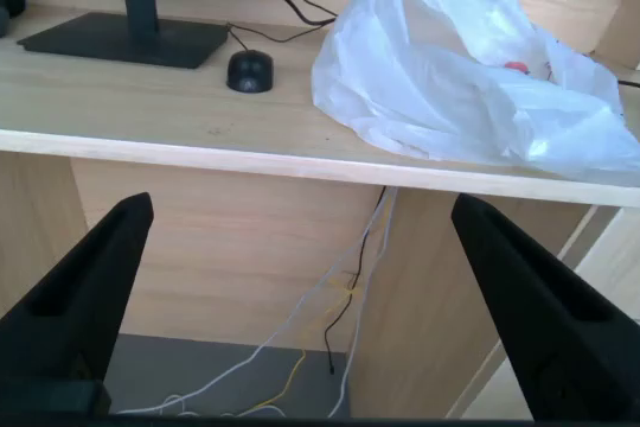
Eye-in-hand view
If the monitor stand at pixel (141, 39) were pushed to the left in the image, would it end up nearer the photo's centre?
(1) yes (2) no
Answer: 2
Which side edge of the frame is the bag at pixel (455, 84) farthest from: right or left?
(1) right (2) left
Answer: 2
Suppose the lens faces north horizontally: is the monitor stand at pixel (141, 39) more to the west or east of the image centre?
(1) east (2) west
Answer: 2
